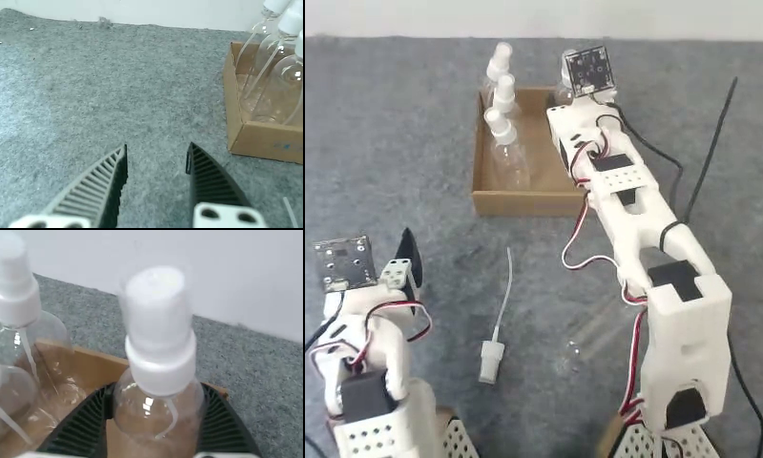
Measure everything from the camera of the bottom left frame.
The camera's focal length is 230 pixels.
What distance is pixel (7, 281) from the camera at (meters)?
About 0.113 m

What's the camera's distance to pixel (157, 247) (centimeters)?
About 27.3 cm

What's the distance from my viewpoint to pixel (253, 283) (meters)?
About 0.260 m

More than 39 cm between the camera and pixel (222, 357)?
No

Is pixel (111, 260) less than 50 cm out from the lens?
Yes

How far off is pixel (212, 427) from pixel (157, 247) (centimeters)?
About 23.3 cm

